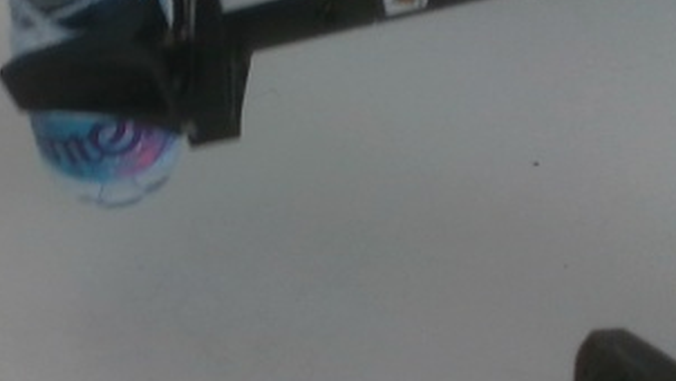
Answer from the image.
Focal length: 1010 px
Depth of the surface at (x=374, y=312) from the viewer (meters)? I'd say 0.491 meters.
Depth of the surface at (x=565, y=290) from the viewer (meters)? I'd say 0.506 meters.
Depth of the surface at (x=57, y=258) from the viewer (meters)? I'd say 0.504 meters.
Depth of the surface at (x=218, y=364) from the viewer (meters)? I'd say 0.469 meters.
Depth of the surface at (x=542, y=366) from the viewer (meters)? I'd say 0.477 meters.
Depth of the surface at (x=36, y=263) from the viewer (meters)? I'd say 0.502 meters.
